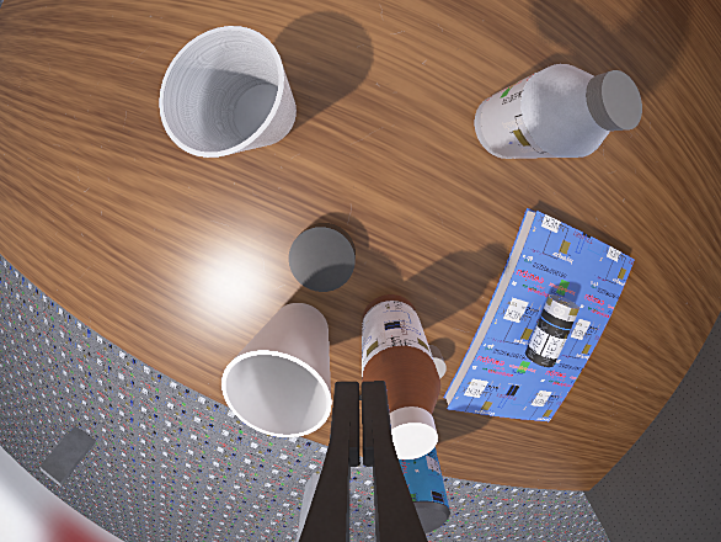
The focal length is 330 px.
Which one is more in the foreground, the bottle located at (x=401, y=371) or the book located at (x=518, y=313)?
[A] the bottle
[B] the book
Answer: A
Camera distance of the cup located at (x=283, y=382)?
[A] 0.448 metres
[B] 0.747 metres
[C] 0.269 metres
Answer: C
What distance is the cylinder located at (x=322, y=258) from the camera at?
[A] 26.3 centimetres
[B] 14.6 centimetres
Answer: A
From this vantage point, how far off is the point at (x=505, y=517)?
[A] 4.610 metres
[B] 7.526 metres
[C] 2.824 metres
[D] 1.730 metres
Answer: D
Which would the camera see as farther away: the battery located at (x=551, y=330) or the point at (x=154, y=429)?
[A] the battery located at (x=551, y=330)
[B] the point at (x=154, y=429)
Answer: B
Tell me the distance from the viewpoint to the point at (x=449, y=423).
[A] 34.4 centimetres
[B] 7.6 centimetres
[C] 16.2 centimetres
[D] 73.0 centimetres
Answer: A
